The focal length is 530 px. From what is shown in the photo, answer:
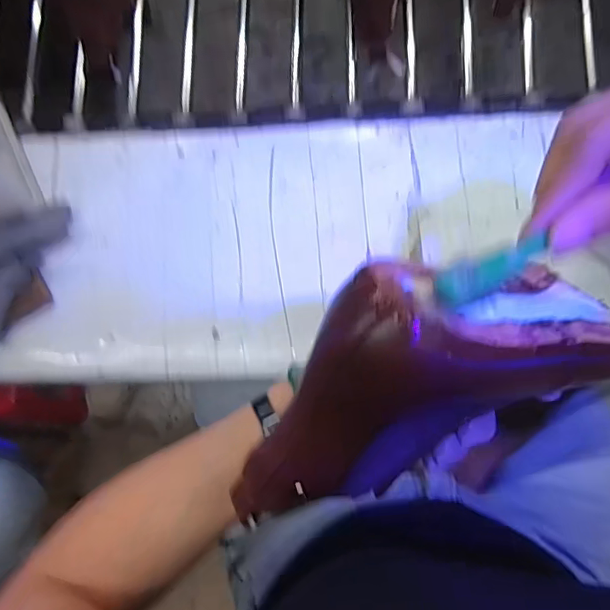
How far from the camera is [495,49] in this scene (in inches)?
27.11

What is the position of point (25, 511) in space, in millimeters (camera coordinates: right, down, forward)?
(-300, 219, 559)

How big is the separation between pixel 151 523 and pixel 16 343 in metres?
0.26

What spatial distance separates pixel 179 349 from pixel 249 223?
0.429 feet

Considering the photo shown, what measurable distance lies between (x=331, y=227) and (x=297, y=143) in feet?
0.29

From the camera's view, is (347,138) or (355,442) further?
(347,138)

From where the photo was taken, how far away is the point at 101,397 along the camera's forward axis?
1.24 metres

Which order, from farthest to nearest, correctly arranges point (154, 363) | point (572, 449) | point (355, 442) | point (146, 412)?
point (146, 412) > point (572, 449) > point (154, 363) > point (355, 442)

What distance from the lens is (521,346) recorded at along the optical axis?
0.742 ft

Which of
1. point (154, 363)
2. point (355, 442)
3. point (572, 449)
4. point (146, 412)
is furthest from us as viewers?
point (146, 412)

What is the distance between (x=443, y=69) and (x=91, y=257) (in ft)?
1.69

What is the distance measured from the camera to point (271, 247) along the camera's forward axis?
480 millimetres

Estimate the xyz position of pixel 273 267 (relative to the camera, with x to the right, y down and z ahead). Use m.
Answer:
(-0.030, -0.035, 0.477)

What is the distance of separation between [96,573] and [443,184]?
39.7 cm

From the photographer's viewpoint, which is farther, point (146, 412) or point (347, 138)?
point (146, 412)

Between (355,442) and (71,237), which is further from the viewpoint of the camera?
(71,237)

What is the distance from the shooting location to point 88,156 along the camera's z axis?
0.50m

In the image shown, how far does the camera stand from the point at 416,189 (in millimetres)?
480

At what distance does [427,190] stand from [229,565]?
0.41 meters

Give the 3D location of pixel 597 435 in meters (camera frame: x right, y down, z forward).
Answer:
(0.277, 0.124, 0.513)

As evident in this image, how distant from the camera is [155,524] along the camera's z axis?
0.996 feet

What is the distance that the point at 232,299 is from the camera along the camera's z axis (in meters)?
0.47

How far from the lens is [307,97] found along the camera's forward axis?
0.72 meters
